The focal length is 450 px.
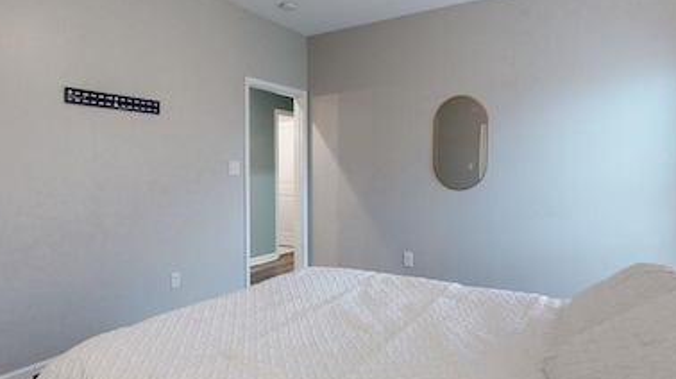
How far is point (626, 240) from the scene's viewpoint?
3.11m

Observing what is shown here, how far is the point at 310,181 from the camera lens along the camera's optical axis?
456 centimetres

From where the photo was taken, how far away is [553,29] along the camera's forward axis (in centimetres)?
327

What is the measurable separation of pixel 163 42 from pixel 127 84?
1.43ft

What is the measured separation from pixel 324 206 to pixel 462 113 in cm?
162

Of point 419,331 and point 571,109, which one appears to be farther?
point 571,109

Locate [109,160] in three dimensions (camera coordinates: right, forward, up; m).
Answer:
(-1.45, 2.88, 0.19)

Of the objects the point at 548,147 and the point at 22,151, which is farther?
the point at 548,147

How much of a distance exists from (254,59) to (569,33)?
8.29 ft

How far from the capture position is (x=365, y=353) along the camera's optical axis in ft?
4.45

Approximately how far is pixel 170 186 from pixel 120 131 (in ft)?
1.75

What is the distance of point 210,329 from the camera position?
1.52 m

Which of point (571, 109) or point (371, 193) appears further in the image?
point (371, 193)

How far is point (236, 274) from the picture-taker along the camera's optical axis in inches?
151

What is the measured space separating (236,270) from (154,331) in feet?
7.82

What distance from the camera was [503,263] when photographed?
3.54 metres

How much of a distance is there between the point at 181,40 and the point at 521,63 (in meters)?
2.58

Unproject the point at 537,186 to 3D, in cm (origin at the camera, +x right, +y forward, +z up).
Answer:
(152, 340, 3)

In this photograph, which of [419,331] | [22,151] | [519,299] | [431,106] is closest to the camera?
[419,331]

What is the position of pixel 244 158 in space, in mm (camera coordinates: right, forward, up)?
(-798, 3832, 275)

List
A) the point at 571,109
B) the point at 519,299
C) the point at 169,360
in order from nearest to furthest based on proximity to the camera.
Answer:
the point at 169,360 → the point at 519,299 → the point at 571,109

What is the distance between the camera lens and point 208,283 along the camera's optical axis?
3.58 metres

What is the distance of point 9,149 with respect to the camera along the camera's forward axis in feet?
7.89
